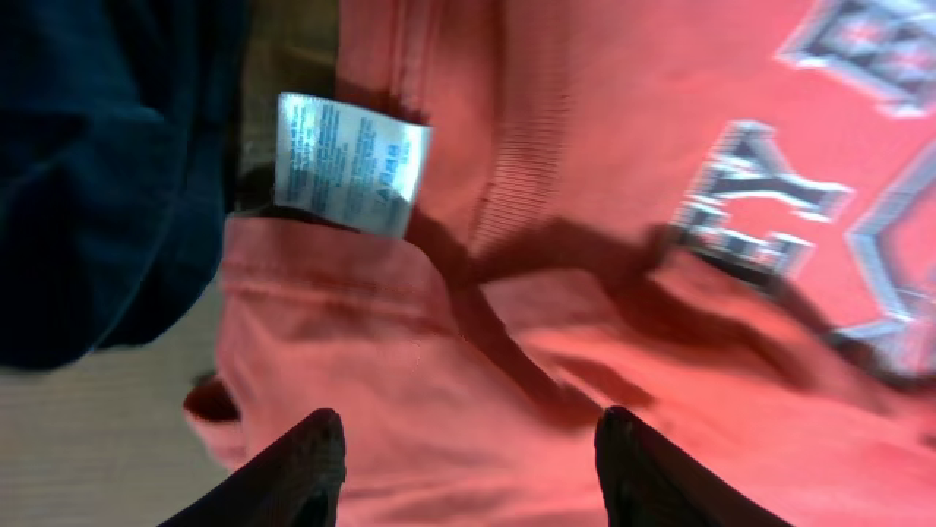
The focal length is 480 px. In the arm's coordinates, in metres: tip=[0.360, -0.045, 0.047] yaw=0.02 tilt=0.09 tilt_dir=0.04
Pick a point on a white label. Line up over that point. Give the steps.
White label: pixel (353, 152)
Going straight down, the gripper lands at: (457, 345)
Gap right in the picture ≈ -0.024 m
Gap up in the picture ≈ 0.044 m
Picture right, in the arm's axes = (cos(yaw), sin(yaw)) = (cos(0.02), sin(0.02)) = (1.000, 0.020)
Picture up, in the arm's axes = (-sin(yaw), cos(yaw)) = (-0.020, 1.000)
Move = gap right × picture right + gap up × picture up = -0.024 × (1.000, 0.020) + 0.044 × (-0.020, 1.000) = (-0.025, 0.044) m
Target = tip + move = (0.360, -0.045) + (-0.025, 0.044) = (0.335, -0.001) m
Distance to move = √((-0.025)² + 0.044²) = 0.051 m
Lined up already (within 0.02 m)? 0.051 ≥ 0.02, so no
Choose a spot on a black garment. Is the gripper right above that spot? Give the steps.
Black garment: pixel (122, 66)
Going straight down, the gripper lands at: (457, 345)
Gap right in the picture ≈ -0.057 m
Gap up in the picture ≈ 0.067 m
Picture right, in the arm's axes = (cos(yaw), sin(yaw)) = (cos(0.02), sin(0.02)) = (1.000, 0.020)
Picture up, in the arm's axes = (-sin(yaw), cos(yaw)) = (-0.020, 1.000)
Move = gap right × picture right + gap up × picture up = -0.057 × (1.000, 0.020) + 0.067 × (-0.020, 1.000) = (-0.058, 0.066) m
Target = tip + move = (0.360, -0.045) + (-0.058, 0.066) = (0.302, 0.021) m
Distance to move = √((-0.058)² + 0.066²) = 0.088 m
Lined up (within 0.02 m)? 0.088 ≥ 0.02, so no
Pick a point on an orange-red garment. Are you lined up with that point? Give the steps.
Orange-red garment: pixel (632, 117)
Going straight down, the gripper lands at: (457, 345)
Gap right in the picture ≈ 0.048 m
Gap up in the picture ≈ 0.053 m
Picture right, in the arm's axes = (cos(yaw), sin(yaw)) = (cos(0.02), sin(0.02)) = (1.000, 0.020)
Picture up, in the arm's axes = (-sin(yaw), cos(yaw)) = (-0.020, 1.000)
Move = gap right × picture right + gap up × picture up = 0.048 × (1.000, 0.020) + 0.053 × (-0.020, 1.000) = (0.047, 0.054) m
Target = tip + move = (0.360, -0.045) + (0.047, 0.054) = (0.407, 0.009) m
Distance to move = √(0.047² + 0.054²) = 0.072 m
Lined up (within 0.02 m)? 0.072 ≥ 0.02, so no
